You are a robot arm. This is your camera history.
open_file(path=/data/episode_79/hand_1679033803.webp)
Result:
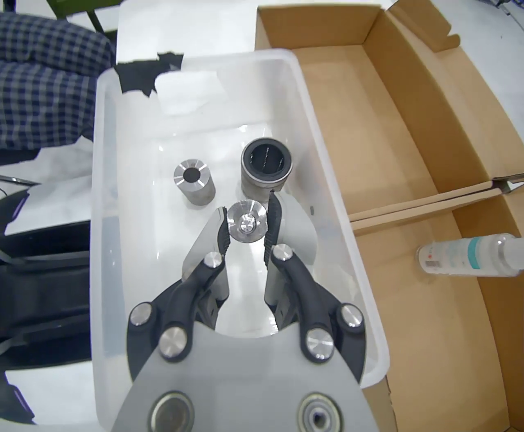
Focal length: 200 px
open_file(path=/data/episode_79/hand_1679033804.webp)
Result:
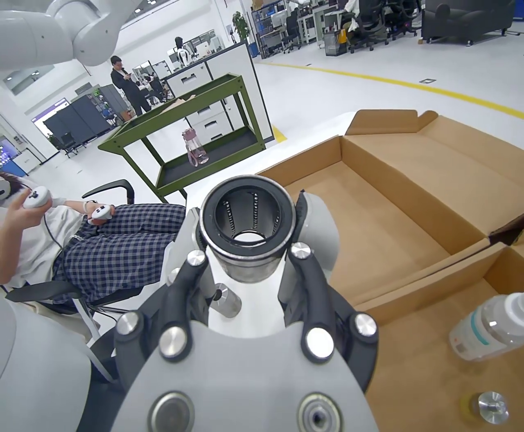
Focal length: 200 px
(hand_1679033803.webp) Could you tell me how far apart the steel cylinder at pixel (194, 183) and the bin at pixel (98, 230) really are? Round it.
A string stretched from the steel cylinder at pixel (194, 183) to the bin at pixel (98, 230) would measure 9cm.
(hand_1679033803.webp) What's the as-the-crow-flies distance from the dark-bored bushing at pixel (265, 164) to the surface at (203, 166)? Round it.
Straight-line distance, the dark-bored bushing at pixel (265, 164) to the surface at (203, 166): 7cm.
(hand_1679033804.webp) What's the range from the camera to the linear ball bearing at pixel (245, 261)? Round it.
The linear ball bearing at pixel (245, 261) has a depth from the camera of 10cm.
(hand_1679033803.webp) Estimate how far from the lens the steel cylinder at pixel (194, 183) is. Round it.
The steel cylinder at pixel (194, 183) lies at roughly 20cm from the camera.
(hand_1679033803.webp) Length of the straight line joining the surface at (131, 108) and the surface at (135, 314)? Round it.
In the real scene, the surface at (131, 108) and the surface at (135, 314) are separated by 23cm, point to point.
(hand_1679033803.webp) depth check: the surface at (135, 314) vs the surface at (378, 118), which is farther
From the camera's viewpoint, the farther of the surface at (135, 314) and the surface at (378, 118) is the surface at (378, 118).
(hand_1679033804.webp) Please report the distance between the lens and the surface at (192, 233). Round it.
The camera is separated from the surface at (192, 233) by 10cm.
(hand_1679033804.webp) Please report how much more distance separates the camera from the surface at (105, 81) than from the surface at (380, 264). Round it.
Depth-wise, the surface at (105, 81) exceeds the surface at (380, 264) by 475cm.
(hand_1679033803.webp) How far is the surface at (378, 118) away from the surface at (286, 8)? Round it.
The 3D distance between the surface at (378, 118) and the surface at (286, 8) comes to 21cm.
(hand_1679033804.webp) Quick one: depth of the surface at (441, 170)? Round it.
From where the picture was taken, the surface at (441, 170) is about 30cm away.
